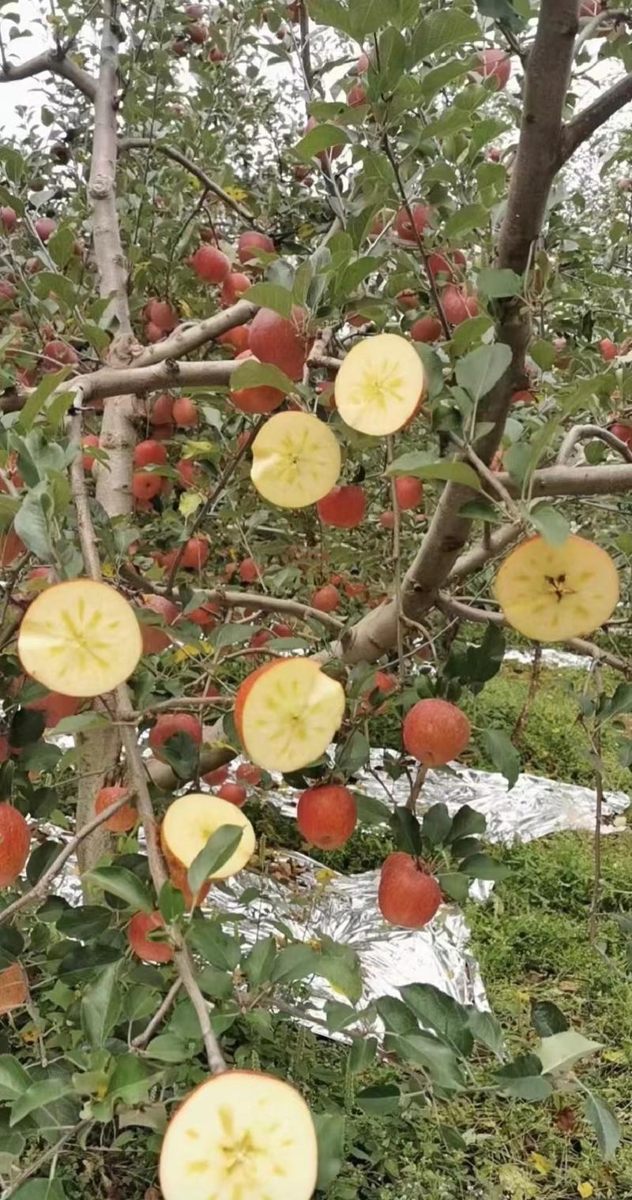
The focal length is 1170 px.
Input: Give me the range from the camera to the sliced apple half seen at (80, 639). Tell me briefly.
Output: Depth: 885 mm.
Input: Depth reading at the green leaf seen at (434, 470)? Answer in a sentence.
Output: I'd say 865 mm.
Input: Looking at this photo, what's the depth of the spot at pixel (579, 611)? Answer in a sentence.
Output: It's 943 mm away.
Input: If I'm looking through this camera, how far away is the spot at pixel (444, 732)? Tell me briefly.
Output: Roughly 1101 mm from the viewpoint.
